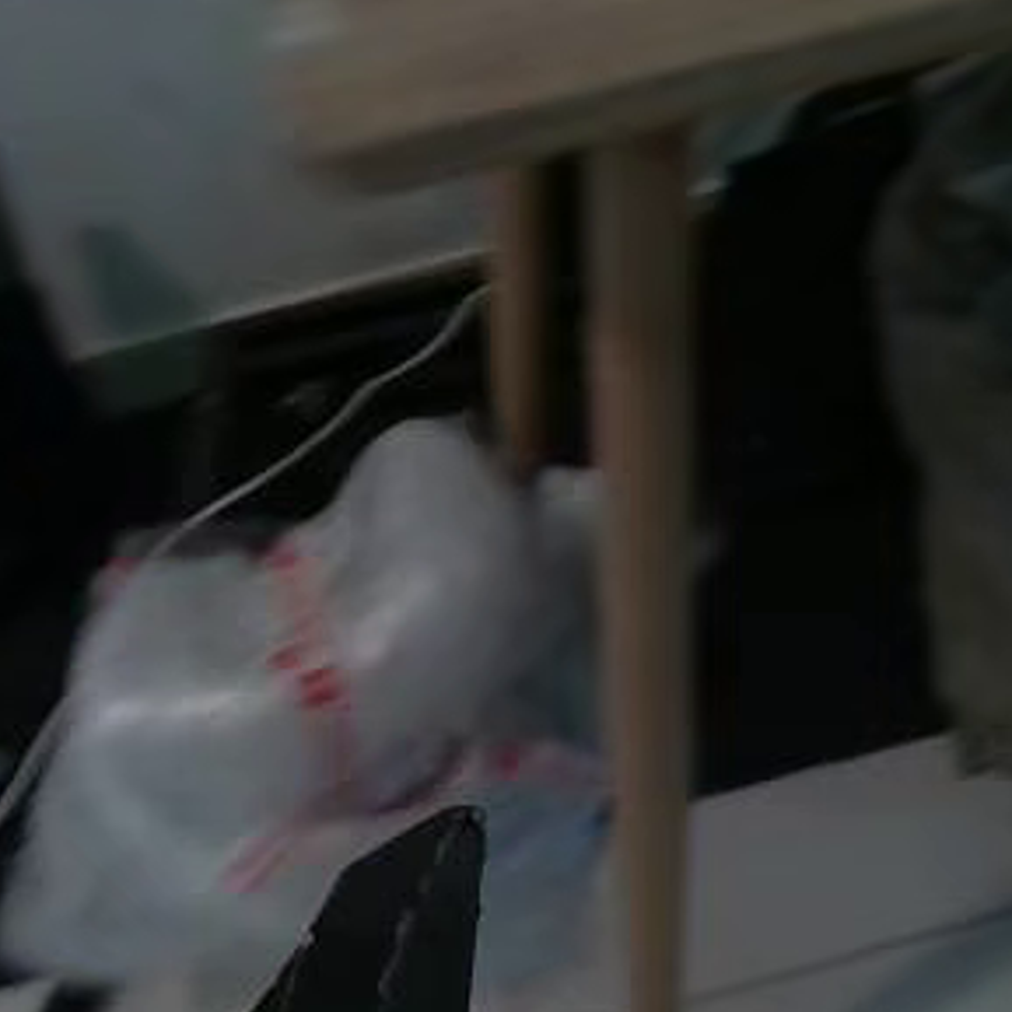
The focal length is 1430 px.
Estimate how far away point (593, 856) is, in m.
1.06
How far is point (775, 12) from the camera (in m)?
0.44
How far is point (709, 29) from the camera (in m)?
0.44
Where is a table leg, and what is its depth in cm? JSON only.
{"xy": [642, 211], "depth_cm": 56.3}
